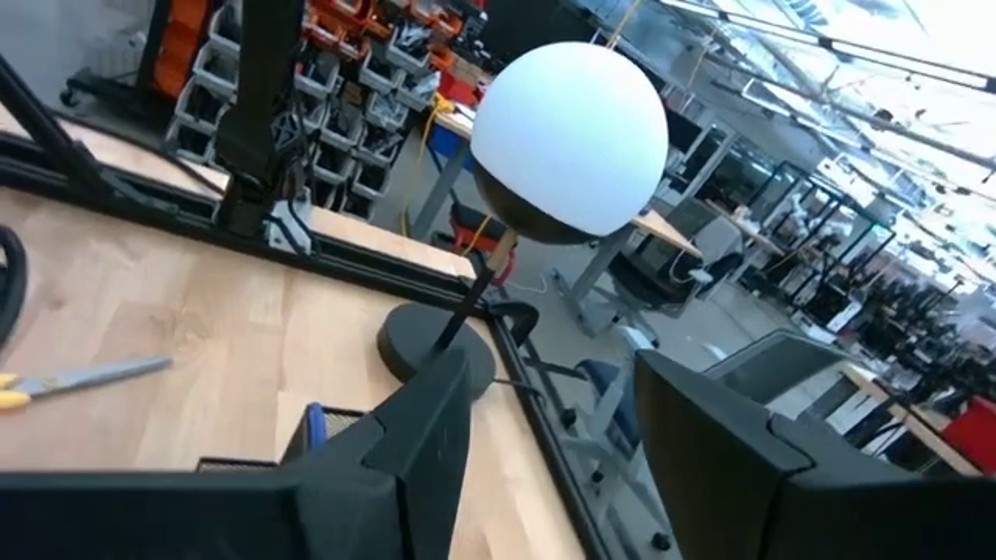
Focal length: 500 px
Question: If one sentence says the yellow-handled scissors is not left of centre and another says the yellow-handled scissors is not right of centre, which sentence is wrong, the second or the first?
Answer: the first

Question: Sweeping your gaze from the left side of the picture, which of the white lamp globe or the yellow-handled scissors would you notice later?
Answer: the white lamp globe

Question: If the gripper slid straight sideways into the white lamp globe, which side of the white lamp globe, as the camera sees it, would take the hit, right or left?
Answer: left

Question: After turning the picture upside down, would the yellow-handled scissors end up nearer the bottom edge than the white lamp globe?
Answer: no

